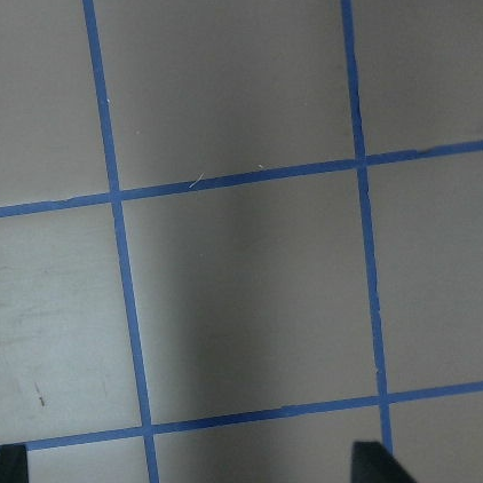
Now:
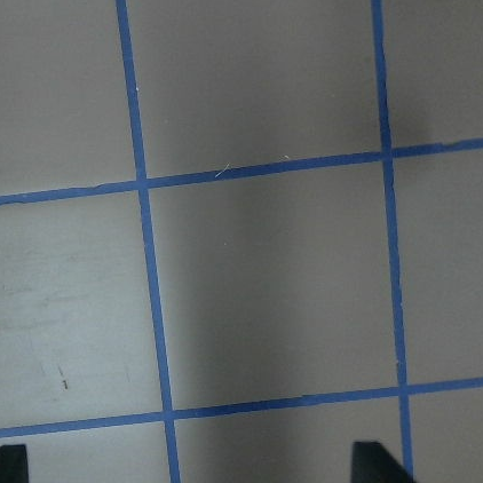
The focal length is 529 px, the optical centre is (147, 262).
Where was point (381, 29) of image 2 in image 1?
[352, 36]
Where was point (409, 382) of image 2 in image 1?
[389, 391]
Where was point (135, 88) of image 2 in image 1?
[106, 100]
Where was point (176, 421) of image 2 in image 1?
[156, 436]
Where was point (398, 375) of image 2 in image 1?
[378, 384]
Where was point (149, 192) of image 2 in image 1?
[122, 205]
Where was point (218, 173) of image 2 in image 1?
[192, 184]
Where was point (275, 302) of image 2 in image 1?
[252, 313]
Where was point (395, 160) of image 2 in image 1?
[369, 168]
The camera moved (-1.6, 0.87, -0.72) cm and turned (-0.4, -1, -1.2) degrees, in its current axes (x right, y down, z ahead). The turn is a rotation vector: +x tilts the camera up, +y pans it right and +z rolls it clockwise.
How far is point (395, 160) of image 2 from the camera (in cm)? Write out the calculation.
Match in image 1: (369, 168)
Lens distortion: small
Corrected for the turn = (369, 168) rotated by (0.4, 1, 1.2) degrees = (382, 168)
Shift in x = 382 - 395 = -13 px
Pixels from centre = 382 - 147 = 235 px
Depth = (focal length * move right - pixels from centre * move ahead) / shift = (529 * (-1.6) - 235 * (-0.72)) / (-13) = (-846.4 - (-169.2)) / (-13) = -677.2 / (-13) = 52.1 cm
